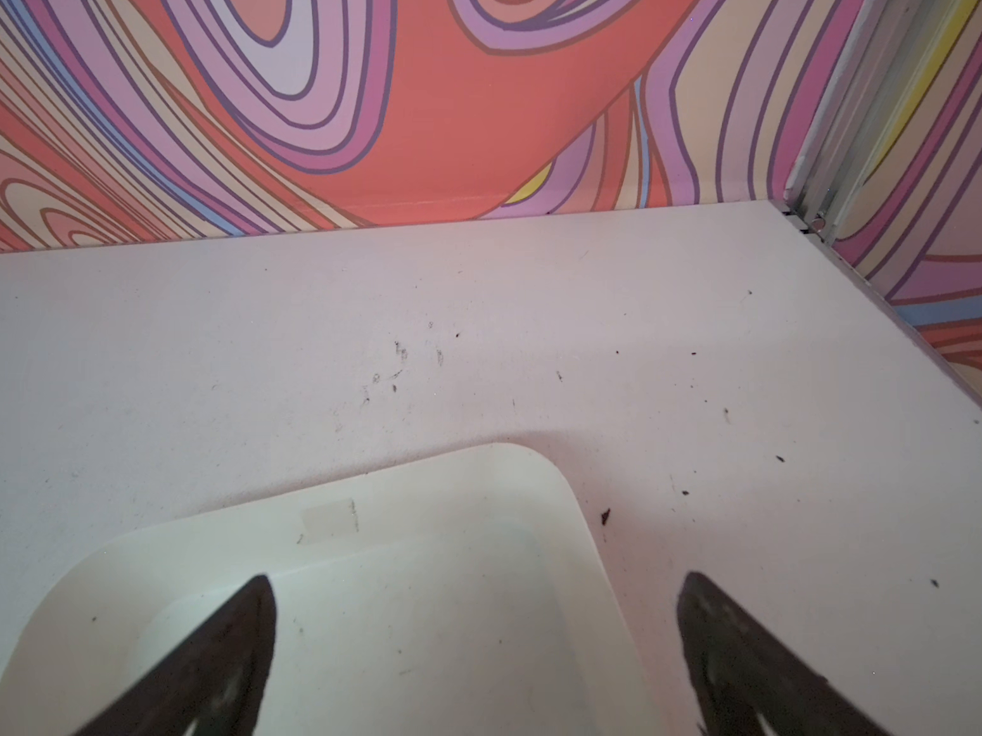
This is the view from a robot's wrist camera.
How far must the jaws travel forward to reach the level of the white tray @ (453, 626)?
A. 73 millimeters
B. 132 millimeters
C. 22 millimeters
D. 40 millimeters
D
